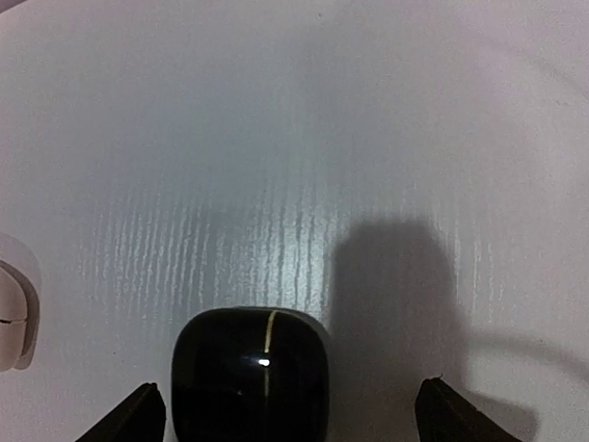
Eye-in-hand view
Depth estimate for the square black case near (249, 385), please. Measure in millimetres. -> 82 mm
Ranking the surface at (423, 304) and the surface at (180, 25) by distance from the camera, which comes out farther? -> the surface at (180, 25)
In terms of distance from the camera, does the surface at (376, 354) exceed the surface at (154, 440)? -> yes
What's the as-the-crow-flies distance from the surface at (208, 282) to the square black case near (249, 385) in millimetres? -> 40 mm
How far off is the surface at (152, 286) from whoever took this picture in millimetres? -> 113 mm
